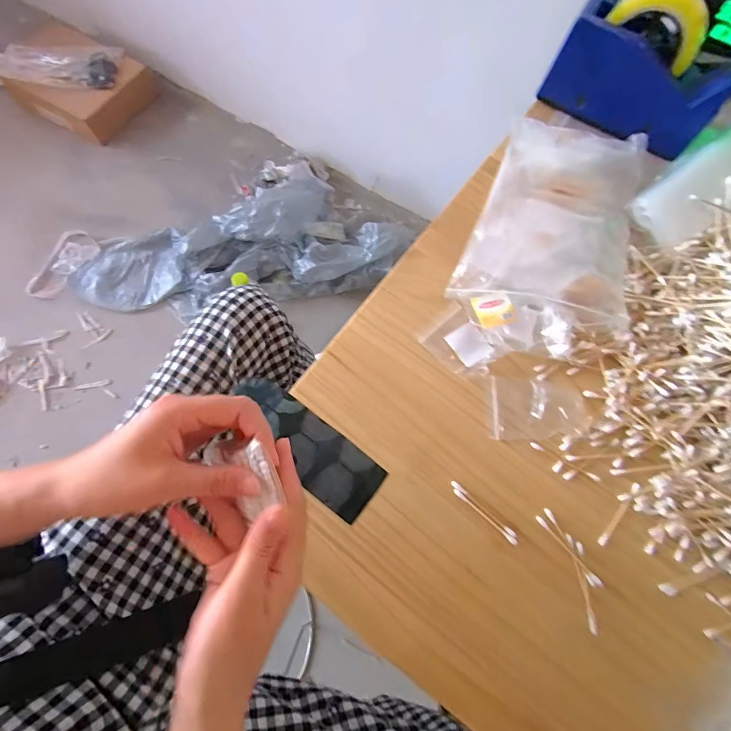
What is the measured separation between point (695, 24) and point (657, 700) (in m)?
0.666

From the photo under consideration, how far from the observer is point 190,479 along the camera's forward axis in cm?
22.8

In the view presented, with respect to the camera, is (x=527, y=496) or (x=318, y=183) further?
(x=318, y=183)

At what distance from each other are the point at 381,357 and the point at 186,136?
112.9 centimetres

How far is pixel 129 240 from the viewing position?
993 millimetres

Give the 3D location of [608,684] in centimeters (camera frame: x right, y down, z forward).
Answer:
(21.2, 27.8, 32.9)

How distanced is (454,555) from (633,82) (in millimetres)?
572

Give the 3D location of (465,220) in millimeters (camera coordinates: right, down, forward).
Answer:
(119, -172, 448)

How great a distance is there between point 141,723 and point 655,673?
422 millimetres

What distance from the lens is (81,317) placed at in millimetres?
968

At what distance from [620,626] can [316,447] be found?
0.319m

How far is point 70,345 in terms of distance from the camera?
3.132 ft

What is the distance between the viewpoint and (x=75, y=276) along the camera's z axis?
0.983 meters

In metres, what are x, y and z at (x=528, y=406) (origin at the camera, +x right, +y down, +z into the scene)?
(0.169, 0.043, 0.393)

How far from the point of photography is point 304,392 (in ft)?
1.292

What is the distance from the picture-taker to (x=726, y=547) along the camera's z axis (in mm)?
346

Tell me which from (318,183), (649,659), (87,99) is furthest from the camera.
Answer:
(87,99)

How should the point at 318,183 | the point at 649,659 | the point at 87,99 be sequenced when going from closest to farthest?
the point at 649,659 < the point at 318,183 < the point at 87,99

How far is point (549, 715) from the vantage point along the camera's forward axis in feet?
1.057

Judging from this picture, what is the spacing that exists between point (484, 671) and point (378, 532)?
14.6 centimetres

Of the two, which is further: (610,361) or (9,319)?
(9,319)

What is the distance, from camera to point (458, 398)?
1.285 feet

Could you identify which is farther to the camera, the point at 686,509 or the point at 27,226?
the point at 27,226
